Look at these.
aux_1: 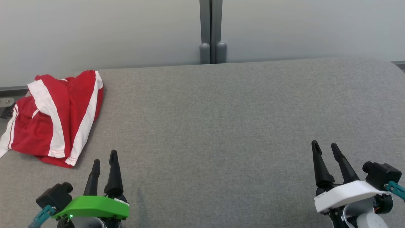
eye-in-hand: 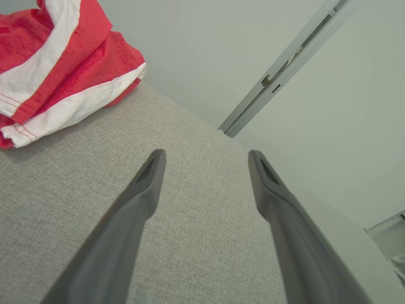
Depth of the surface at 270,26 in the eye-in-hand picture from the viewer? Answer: 0.584 m
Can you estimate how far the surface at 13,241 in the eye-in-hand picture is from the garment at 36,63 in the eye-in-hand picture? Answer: 0.155 m
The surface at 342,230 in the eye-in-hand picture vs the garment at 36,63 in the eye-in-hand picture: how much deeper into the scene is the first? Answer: 0.318 m
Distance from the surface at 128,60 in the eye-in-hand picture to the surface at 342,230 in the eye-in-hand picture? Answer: 0.590 m
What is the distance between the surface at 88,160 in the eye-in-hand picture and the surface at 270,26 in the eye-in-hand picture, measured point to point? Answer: 0.616 m
